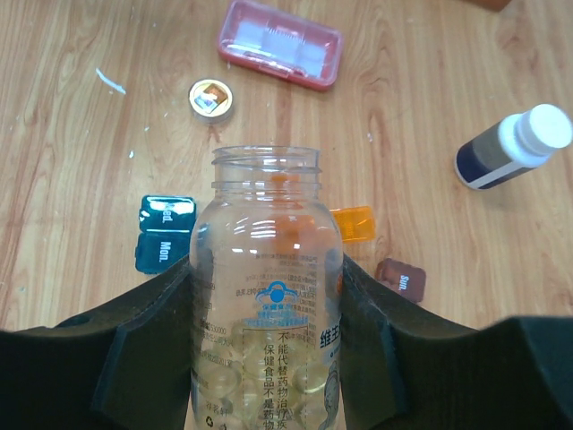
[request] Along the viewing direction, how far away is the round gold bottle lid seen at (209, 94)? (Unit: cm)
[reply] Roughly 30.8cm from the viewpoint.
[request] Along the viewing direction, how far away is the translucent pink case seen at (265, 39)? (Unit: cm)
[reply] Roughly 33.8cm from the viewpoint.
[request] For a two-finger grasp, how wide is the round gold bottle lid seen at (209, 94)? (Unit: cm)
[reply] Best guess: 3.7cm.
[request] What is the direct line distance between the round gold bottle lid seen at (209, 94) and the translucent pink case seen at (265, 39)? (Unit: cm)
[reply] Close to 8.5cm.
